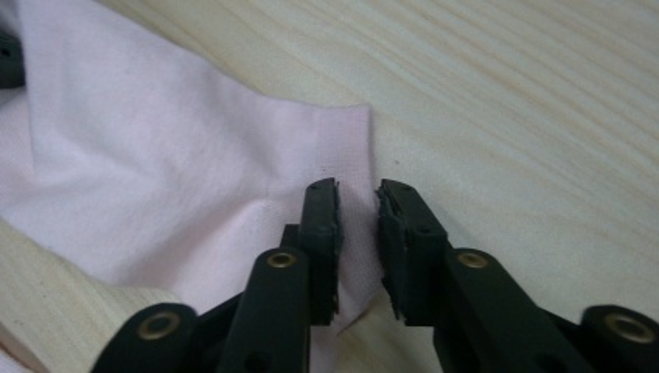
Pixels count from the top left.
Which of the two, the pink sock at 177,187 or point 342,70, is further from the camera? point 342,70
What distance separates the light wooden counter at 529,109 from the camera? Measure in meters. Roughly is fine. about 0.12 m
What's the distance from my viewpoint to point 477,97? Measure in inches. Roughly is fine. about 5 in
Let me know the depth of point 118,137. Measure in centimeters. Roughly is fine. about 10 cm
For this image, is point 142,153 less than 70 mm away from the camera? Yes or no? no
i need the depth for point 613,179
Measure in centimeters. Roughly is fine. about 11 cm
